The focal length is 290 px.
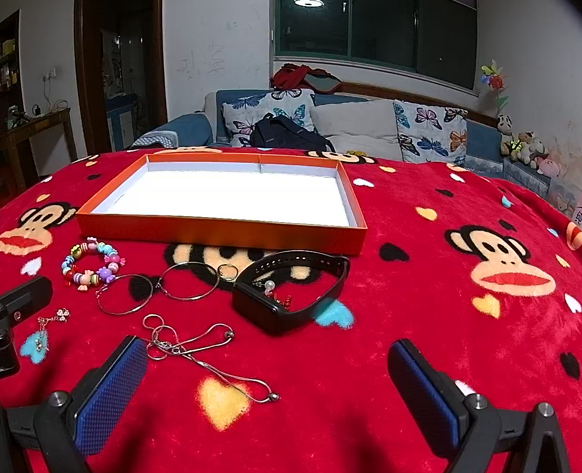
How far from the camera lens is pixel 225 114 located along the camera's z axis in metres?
1.715

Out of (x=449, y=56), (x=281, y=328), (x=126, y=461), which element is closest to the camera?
(x=126, y=461)

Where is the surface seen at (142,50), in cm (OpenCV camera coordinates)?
(-195.4, -261.3, 291.8)

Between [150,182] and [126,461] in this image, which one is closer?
[126,461]

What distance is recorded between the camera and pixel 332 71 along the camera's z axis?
2.096 meters

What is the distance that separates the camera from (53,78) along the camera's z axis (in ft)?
5.167

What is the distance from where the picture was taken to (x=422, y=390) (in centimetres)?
7.5

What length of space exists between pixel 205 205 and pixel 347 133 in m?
1.583

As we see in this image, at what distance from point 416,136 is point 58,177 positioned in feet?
6.122

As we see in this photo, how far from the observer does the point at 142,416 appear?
4.57 inches

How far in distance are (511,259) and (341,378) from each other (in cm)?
26.6

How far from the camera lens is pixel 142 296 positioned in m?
0.195

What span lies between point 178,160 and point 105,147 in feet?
8.180

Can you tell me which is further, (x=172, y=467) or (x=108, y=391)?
(x=172, y=467)

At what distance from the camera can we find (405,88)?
2151 mm

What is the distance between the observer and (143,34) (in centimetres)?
277.7

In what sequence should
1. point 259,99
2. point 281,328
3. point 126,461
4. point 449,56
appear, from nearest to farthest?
1. point 126,461
2. point 281,328
3. point 259,99
4. point 449,56

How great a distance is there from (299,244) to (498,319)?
194mm

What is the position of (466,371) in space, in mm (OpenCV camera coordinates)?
(122, 88, 152)

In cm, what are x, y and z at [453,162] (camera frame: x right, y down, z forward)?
(113.4, -52.4, 171.8)

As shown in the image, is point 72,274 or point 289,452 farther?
point 72,274

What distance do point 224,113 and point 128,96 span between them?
2016mm

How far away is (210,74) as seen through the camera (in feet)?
5.798
